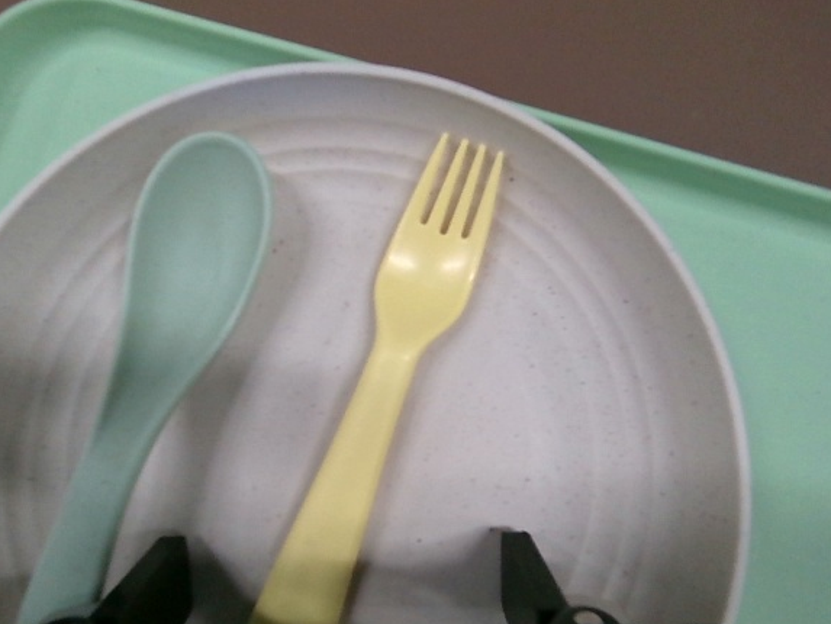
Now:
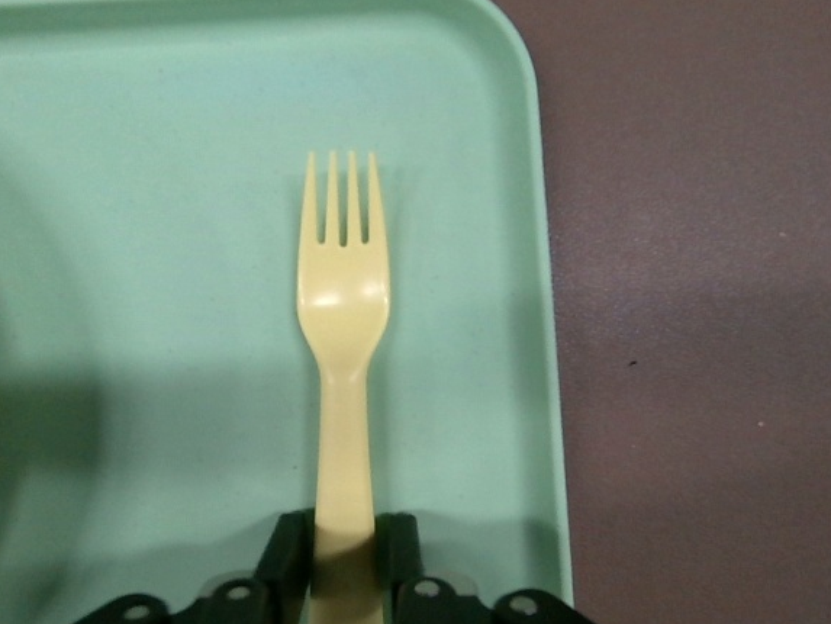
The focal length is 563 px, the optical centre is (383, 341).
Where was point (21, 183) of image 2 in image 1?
[729, 337]
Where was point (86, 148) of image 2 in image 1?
[799, 328]
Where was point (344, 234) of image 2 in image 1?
moved
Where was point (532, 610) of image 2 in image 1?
on the gripper
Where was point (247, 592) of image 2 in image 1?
on the gripper
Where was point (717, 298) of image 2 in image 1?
out of view
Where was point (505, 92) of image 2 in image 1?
out of view
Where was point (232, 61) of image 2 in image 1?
out of view
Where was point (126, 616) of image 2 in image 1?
on the gripper
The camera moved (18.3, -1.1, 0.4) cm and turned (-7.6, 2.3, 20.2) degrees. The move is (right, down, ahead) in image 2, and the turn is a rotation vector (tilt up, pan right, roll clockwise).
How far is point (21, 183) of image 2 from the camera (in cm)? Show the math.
In image 1: (729, 337)
Lens distortion: small
Corrected for the turn = (729, 337) rotated by (7.6, -2.3, -20.2) degrees = (671, 148)
Parallax in x = 671 - 21 = 650 px
Pixels from centre = 671 - 383 = 288 px
Depth = (focal length * move right - pixels from centre * move ahead) / parallax = (563 * 18.3 - 288 * 0.4) / 650 = (10302.9 - 115.2) / 650 = 10187.7 / 650 = 15.7 cm
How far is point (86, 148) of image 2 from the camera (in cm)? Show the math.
In image 1: (799, 328)
Lens distortion: small
Corrected for the turn = (799, 328) rotated by (7.6, -2.3, -20.2) degrees = (734, 115)
Parallax in x = 734 - 86 = 648 px
Pixels from centre = 734 - 383 = 351 px
Depth = (focal length * move right - pixels from centre * move ahead) / parallax = (563 * 18.3 - 351 * 0.4) / 648 = (10302.9 - 140.4) / 648 = 10162.5 / 648 = 15.7 cm
